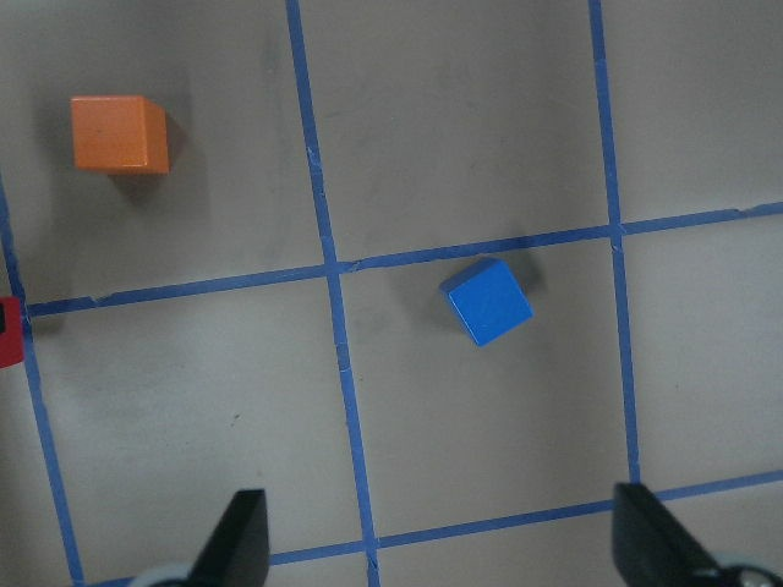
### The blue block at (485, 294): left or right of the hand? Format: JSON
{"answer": "right"}

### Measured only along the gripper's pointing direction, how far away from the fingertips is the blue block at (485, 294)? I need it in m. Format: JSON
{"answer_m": 0.265}

